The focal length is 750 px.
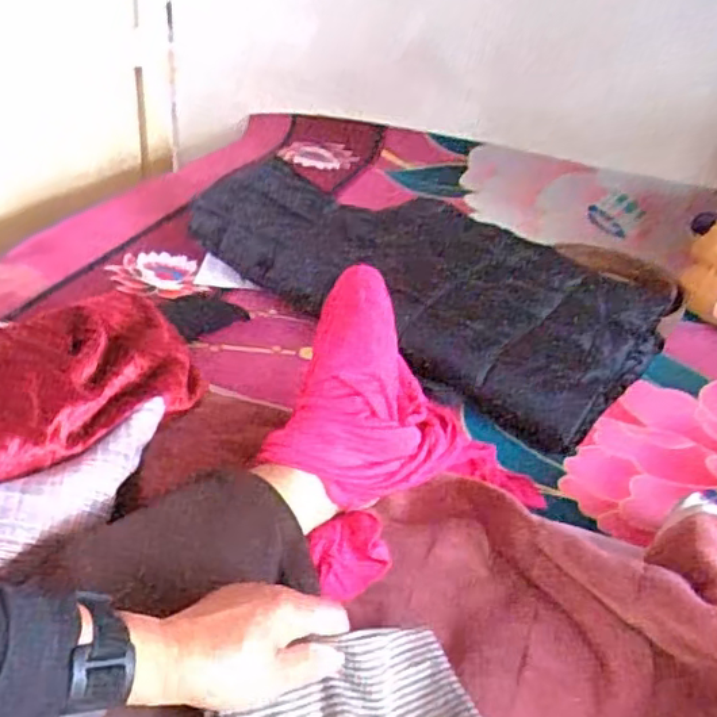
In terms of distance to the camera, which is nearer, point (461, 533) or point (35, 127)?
point (461, 533)

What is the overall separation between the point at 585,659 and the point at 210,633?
29.0 cm

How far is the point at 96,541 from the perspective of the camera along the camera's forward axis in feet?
1.744

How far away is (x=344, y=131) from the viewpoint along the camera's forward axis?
138.7cm

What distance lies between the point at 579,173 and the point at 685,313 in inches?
12.78

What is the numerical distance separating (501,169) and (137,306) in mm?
786

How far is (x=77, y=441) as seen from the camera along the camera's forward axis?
59.8 centimetres

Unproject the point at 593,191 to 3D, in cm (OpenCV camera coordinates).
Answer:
(38.9, -27.7, 125.1)

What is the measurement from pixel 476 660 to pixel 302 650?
158 mm

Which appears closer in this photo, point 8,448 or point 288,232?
point 8,448

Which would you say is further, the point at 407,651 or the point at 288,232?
the point at 288,232

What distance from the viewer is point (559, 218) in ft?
4.193

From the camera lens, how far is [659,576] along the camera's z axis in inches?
21.83

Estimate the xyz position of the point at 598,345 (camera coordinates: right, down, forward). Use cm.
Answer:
(27.7, -1.5, 87.1)

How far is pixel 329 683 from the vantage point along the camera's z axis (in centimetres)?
48.4

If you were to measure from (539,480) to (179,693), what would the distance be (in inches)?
18.37

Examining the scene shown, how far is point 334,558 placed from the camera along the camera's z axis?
62.1 cm

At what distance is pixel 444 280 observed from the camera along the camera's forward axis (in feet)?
3.077

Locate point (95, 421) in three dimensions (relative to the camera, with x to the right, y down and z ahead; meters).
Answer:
(-0.213, 0.051, 0.611)

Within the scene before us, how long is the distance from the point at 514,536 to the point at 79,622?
373 mm

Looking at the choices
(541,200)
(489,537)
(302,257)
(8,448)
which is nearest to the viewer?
(8,448)

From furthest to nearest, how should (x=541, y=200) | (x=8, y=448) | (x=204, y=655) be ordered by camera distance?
(x=541, y=200), (x=8, y=448), (x=204, y=655)

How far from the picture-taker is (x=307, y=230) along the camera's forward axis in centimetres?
102.8
